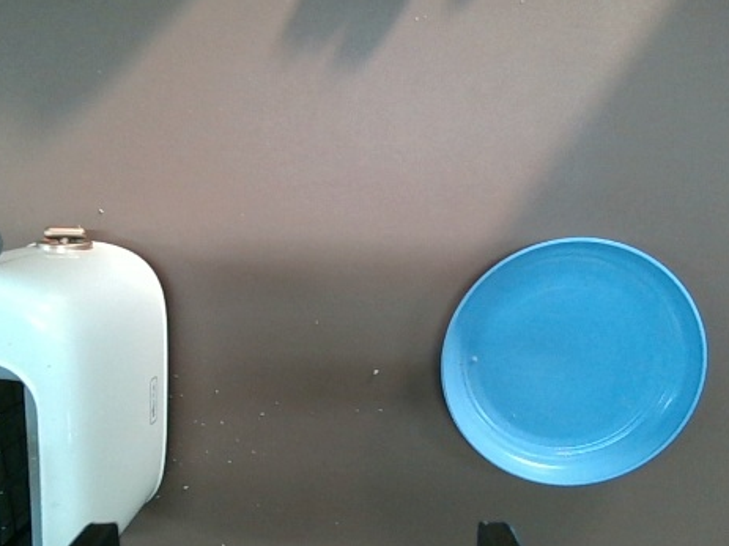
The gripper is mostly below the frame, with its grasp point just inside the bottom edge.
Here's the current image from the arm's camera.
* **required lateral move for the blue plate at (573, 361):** right
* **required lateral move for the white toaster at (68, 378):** left
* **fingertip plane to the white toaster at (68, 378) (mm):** 191
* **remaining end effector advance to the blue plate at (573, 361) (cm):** 32.2
